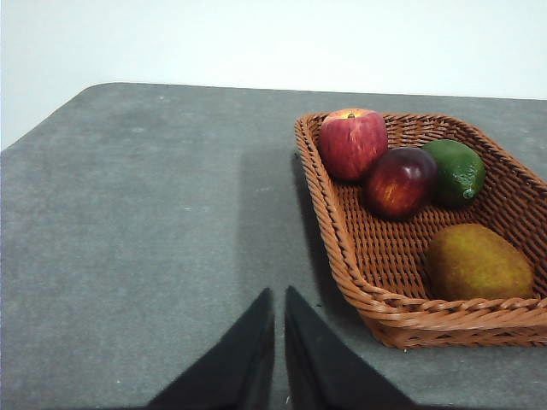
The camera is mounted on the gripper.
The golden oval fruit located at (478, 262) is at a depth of 243 millimeters.
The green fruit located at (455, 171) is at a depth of 347 millimeters.
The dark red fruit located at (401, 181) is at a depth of 323 millimeters.
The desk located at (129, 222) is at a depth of 342 millimeters.
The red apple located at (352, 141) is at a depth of 365 millimeters.
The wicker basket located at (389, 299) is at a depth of 202 millimeters.
